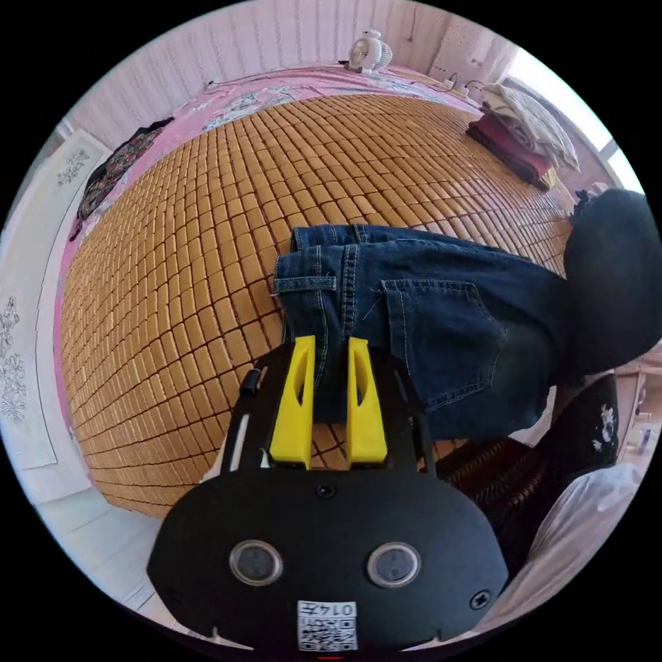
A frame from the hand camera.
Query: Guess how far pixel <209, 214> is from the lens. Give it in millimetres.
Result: approx. 262 millimetres
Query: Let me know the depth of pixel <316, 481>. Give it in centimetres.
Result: approx. 4.8 centimetres
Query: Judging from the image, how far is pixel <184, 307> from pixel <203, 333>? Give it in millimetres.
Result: approx. 56 millimetres
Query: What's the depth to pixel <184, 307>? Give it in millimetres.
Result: approx. 238 millimetres
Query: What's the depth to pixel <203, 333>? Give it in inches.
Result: approx. 9.3 inches
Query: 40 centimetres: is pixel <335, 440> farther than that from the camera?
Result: no
